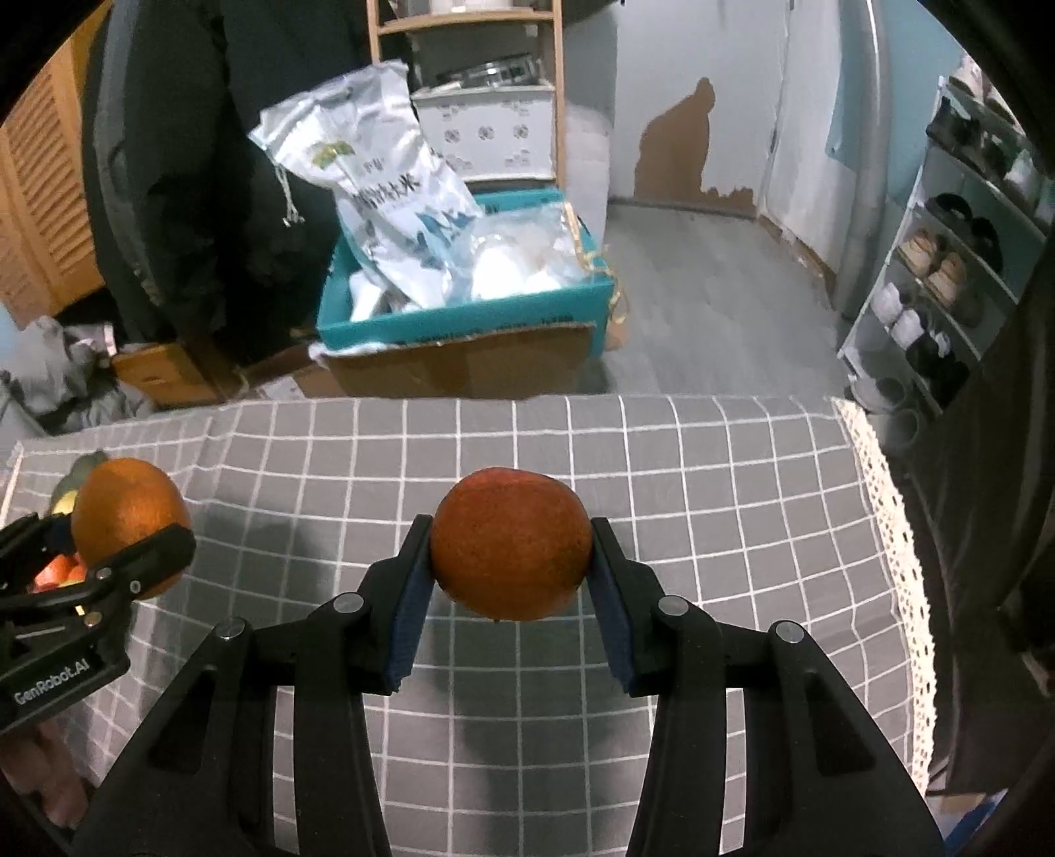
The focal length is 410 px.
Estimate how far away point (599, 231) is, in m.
1.02
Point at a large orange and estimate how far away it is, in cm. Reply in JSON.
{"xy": [511, 542], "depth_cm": 9.2}
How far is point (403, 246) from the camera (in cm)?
46.1
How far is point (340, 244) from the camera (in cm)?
51.4
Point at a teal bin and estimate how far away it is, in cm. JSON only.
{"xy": [584, 304], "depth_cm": 45.2}
